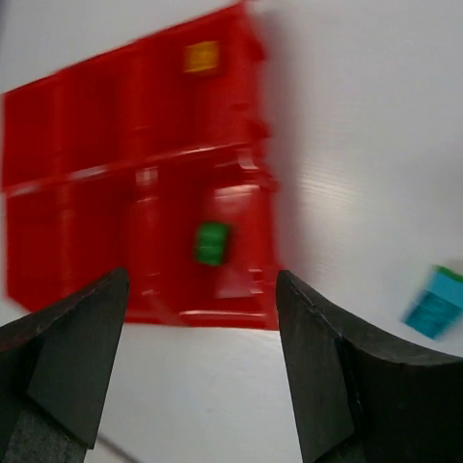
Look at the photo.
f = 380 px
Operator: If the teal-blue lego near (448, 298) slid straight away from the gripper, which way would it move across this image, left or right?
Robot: Right
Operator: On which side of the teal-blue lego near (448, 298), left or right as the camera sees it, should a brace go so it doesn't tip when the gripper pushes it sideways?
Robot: Right
